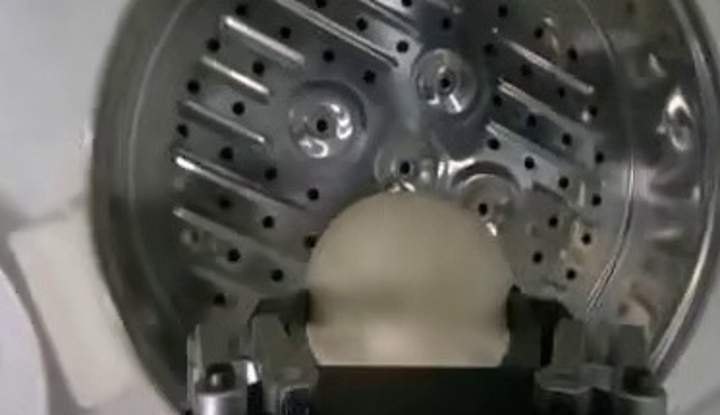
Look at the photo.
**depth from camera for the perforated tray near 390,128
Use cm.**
34.0 centimetres

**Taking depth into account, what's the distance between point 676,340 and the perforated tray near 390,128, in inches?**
6.9 inches

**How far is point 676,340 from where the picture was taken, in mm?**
307 millimetres

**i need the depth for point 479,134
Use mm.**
351 millimetres

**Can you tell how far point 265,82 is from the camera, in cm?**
32.2 centimetres

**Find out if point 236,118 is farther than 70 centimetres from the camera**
no

